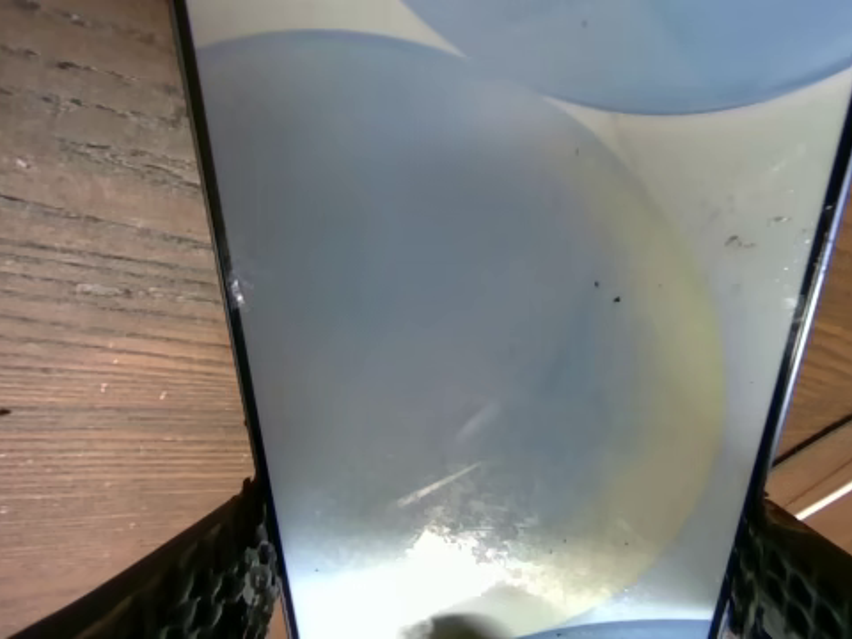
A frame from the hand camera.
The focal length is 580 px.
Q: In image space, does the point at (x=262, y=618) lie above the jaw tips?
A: No.
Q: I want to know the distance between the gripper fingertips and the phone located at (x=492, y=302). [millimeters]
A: About 41 millimeters straight-line.
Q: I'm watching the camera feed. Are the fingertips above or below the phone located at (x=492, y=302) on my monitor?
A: The fingertips appear below the phone located at (x=492, y=302) in the picture.
